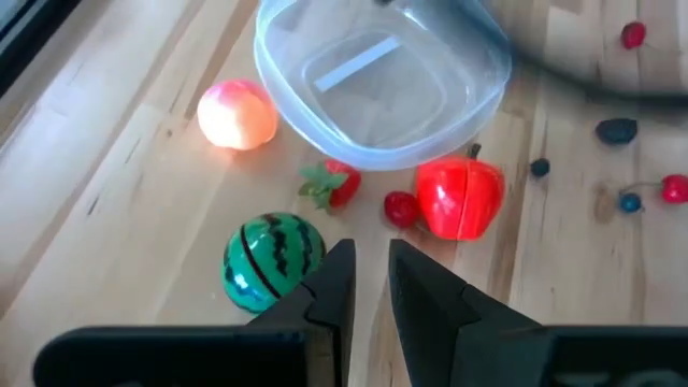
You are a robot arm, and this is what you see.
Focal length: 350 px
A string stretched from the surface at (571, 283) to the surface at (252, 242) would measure 226mm.
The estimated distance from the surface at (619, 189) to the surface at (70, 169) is 422mm.
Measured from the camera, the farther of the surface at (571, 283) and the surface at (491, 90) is the surface at (491, 90).
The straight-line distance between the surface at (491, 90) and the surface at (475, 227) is 144mm.
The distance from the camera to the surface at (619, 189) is 279mm.
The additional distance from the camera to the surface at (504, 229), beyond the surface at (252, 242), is 74mm.
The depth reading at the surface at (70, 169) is 248mm.
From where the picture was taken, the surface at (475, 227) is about 223mm away.
